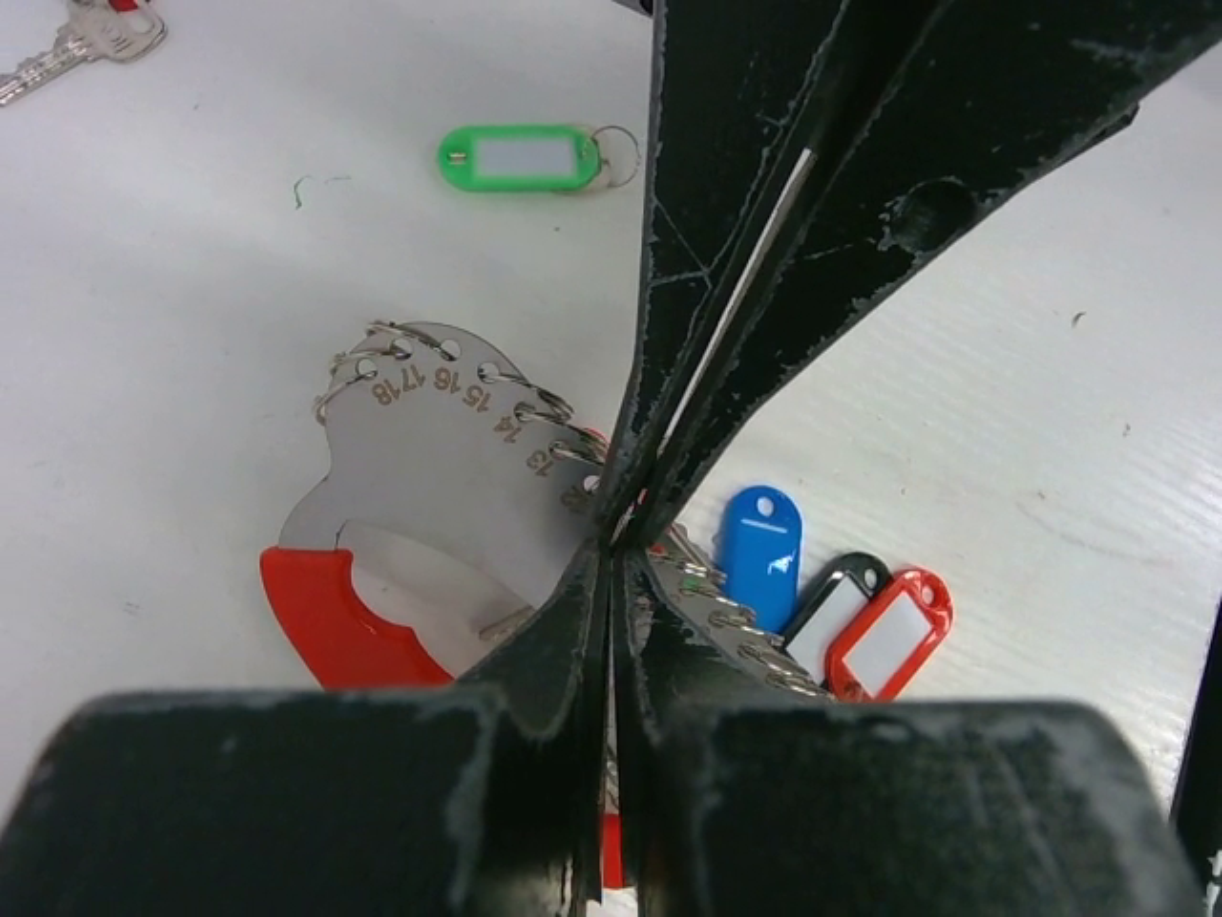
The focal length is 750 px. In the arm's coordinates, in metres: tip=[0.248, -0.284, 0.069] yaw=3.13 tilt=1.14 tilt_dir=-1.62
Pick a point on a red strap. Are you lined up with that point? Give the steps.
Red strap: pixel (350, 648)
Going straight down, the gripper lands at: (611, 553)
Gap right in the image ≈ -0.054 m
Gap up in the image ≈ -0.019 m
Image right, in the arm's axes = (cos(yaw), sin(yaw)) = (cos(3.13), sin(3.13)) = (-1.000, 0.012)
Image up, in the arm's axes = (-sin(yaw), cos(yaw)) = (-0.012, -1.000)
Move = gap right × image right + gap up × image up = -0.054 × (-1.000, 0.012) + (-0.019) × (-0.012, -1.000) = (0.054, 0.018) m
New position = tip + move = (0.248, -0.284) + (0.054, 0.018) = (0.302, -0.266) m
Length of the move = √(0.054² + 0.018²) = 0.057 m
Lined up (within 0.02 m)? 0.057 ≥ 0.02, so no
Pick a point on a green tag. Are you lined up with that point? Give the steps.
Green tag: pixel (499, 157)
Going straight down, the gripper lands at: (611, 553)
Gap right in the image ≈ -0.029 m
Gap up in the image ≈ 0.125 m
Image right, in the arm's axes = (cos(yaw), sin(yaw)) = (cos(3.13), sin(3.13)) = (-1.000, 0.012)
Image up, in the arm's axes = (-sin(yaw), cos(yaw)) = (-0.012, -1.000)
Move = gap right × image right + gap up × image up = -0.029 × (-1.000, 0.012) + 0.125 × (-0.012, -1.000) = (0.028, -0.125) m
New position = tip + move = (0.248, -0.284) + (0.028, -0.125) = (0.276, -0.409) m
Length of the move = √(0.028² + (-0.125)²) = 0.128 m
Lined up (within 0.02 m)? 0.128 ≥ 0.02, so no
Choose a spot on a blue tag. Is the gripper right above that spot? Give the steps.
Blue tag: pixel (760, 524)
Going straight down, the gripper lands at: (611, 553)
Gap right in the image ≈ 0.047 m
Gap up in the image ≈ 0.016 m
Image right, in the arm's axes = (cos(yaw), sin(yaw)) = (cos(3.13), sin(3.13)) = (-1.000, 0.012)
Image up, in the arm's axes = (-sin(yaw), cos(yaw)) = (-0.012, -1.000)
Move = gap right × image right + gap up × image up = 0.047 × (-1.000, 0.012) + 0.016 × (-0.012, -1.000) = (-0.047, -0.015) m
New position = tip + move = (0.248, -0.284) + (-0.047, -0.015) = (0.201, -0.299) m
Length of the move = √((-0.047)² + (-0.015)²) = 0.049 m
Lined up (within 0.02 m)? 0.049 ≥ 0.02, so no
